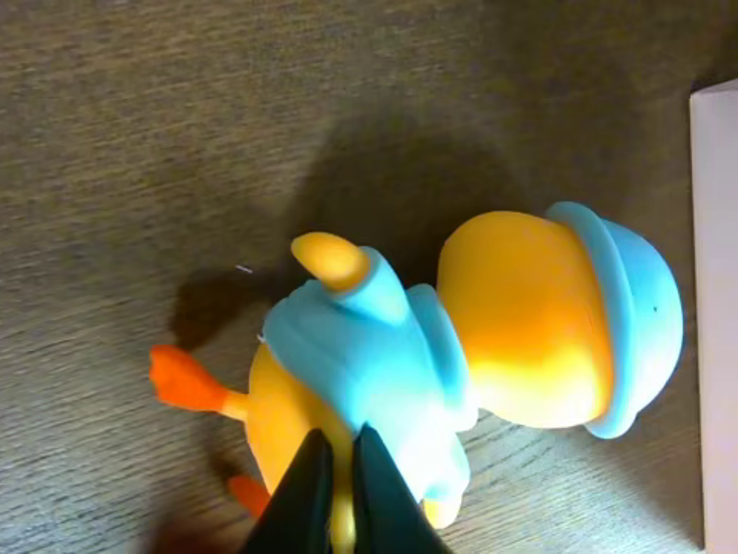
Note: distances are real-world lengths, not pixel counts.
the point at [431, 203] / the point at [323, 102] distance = 39 mm
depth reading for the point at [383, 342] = 102 mm
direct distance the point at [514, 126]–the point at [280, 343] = 88 mm
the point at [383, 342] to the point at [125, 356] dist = 70 mm
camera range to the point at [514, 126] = 139 mm
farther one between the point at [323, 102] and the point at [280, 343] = the point at [323, 102]
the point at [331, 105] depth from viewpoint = 124 mm
